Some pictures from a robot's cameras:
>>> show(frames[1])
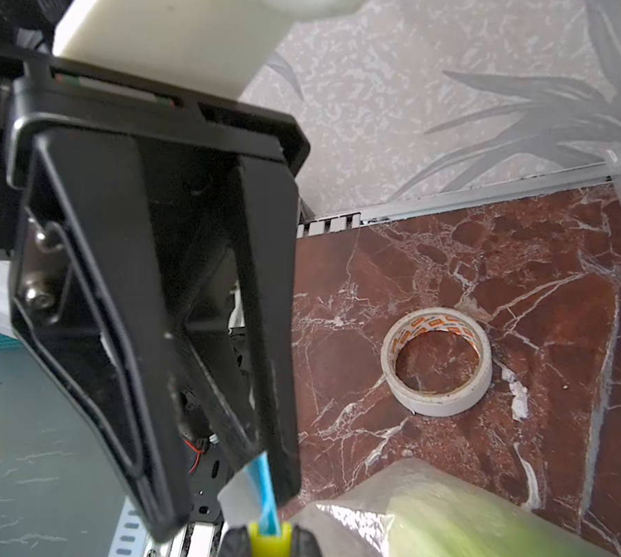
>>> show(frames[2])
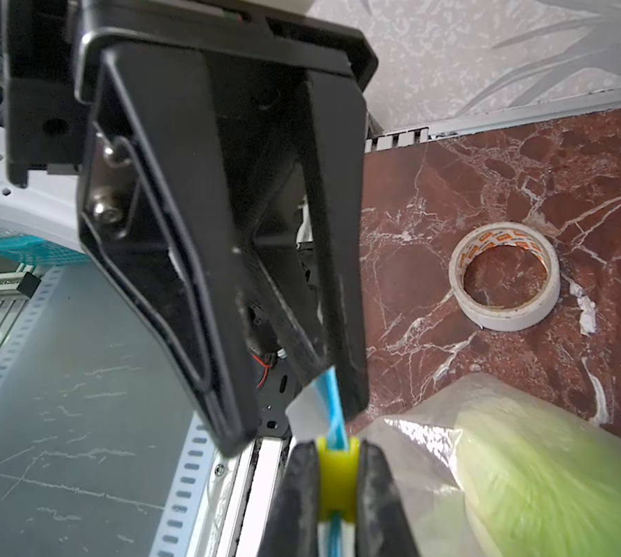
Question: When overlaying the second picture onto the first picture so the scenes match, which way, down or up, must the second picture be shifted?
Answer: Down.

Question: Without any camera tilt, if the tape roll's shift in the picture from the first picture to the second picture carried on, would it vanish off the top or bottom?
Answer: Top.

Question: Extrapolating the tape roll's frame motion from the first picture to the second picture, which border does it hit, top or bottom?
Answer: Top.

